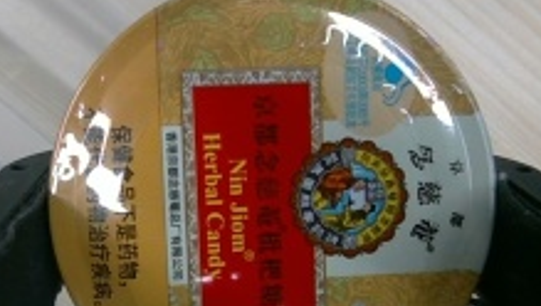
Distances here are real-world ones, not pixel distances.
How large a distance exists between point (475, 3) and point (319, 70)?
221 mm

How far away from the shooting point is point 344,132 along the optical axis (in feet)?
0.260

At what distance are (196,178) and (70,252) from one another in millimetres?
22

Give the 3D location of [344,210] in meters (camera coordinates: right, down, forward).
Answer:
(0.011, 0.008, 0.080)

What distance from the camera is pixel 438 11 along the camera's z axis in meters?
0.266

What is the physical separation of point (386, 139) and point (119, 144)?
1.52 inches

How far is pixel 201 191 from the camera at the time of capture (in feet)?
0.255

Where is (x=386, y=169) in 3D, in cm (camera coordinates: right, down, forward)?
(1.7, 0.2, 8.0)

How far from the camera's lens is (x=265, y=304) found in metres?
0.080

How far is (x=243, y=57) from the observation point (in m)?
0.077

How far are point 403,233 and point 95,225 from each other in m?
0.045

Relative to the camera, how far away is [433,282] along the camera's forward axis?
82mm

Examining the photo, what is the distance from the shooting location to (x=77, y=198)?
0.076m

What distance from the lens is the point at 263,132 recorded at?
78 mm

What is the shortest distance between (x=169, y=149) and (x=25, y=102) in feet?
0.591

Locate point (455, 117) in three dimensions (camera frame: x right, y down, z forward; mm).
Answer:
(27, -5, 81)

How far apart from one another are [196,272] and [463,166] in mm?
42

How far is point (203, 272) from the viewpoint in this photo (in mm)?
78
